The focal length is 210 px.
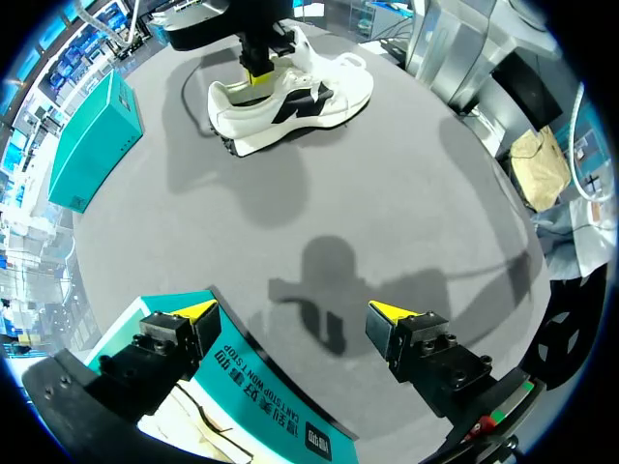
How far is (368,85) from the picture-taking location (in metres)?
0.290

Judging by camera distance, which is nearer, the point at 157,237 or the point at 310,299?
the point at 310,299

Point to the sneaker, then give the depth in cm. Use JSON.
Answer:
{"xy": [290, 101], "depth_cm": 24.7}

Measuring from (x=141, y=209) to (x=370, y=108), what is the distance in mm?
477

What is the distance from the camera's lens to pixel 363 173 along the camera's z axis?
296 millimetres

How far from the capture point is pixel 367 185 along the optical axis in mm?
292

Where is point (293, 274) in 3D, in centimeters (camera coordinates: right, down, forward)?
(-1.3, 5.7, 27.1)

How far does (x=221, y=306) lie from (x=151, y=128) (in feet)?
1.444

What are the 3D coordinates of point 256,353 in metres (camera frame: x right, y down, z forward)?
(-0.065, 0.172, 0.247)

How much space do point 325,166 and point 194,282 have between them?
0.874ft

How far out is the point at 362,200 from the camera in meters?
0.288

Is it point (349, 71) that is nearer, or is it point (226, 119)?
point (226, 119)

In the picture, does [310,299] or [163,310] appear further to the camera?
[310,299]

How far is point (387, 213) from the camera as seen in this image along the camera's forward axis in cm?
28.3

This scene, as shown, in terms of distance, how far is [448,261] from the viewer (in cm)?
26.4

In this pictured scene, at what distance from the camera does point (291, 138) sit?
31.3 centimetres

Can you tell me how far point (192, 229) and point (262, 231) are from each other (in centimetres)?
11.6

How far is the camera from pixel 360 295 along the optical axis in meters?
0.262
